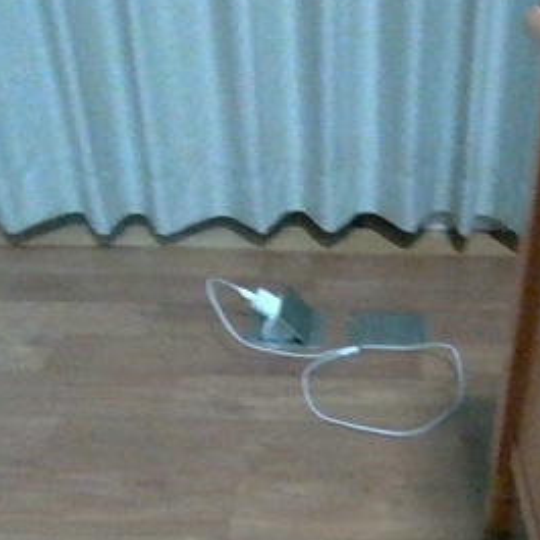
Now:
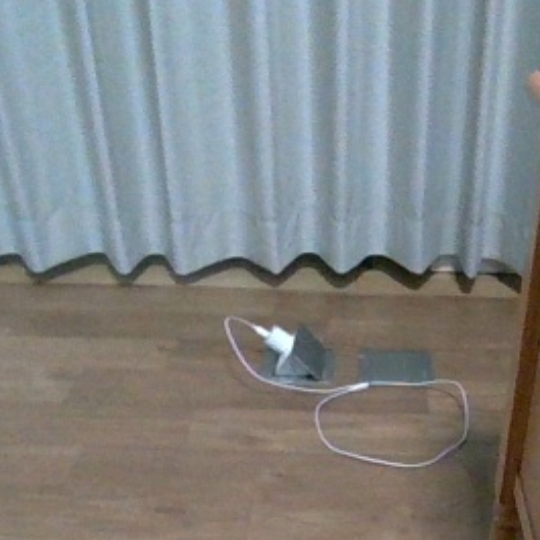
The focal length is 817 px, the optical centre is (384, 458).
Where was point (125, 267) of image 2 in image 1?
[104, 228]
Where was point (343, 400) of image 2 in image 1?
[332, 365]
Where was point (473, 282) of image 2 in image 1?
[467, 240]
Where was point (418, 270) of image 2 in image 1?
[410, 228]
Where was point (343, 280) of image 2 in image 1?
[331, 239]
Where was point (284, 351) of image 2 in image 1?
[270, 314]
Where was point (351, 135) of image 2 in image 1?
[338, 86]
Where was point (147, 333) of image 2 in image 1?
[128, 297]
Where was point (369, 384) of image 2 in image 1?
[359, 347]
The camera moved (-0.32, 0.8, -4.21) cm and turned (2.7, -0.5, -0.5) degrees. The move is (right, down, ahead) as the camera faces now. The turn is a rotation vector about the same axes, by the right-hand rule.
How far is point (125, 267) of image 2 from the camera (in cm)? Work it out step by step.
In image 1: (104, 228)
Lens distortion: small
With the camera's turn undone = (104, 228) rotated by (-2.7, 0.5, 0.5) degrees = (117, 267)
Disparity in x = 117 - 125 = -8 px, too small to triangulate
Depth ≈ 161.0 cm
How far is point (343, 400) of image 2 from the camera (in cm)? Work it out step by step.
In image 1: (332, 365)
Lens distortion: small
With the camera's turn undone = (332, 365) rotated by (-2.7, 0.5, 0.5) degrees = (340, 403)
Disparity in x = 340 - 343 = -3 px, too small to triangulate
Depth ≈ 128.0 cm
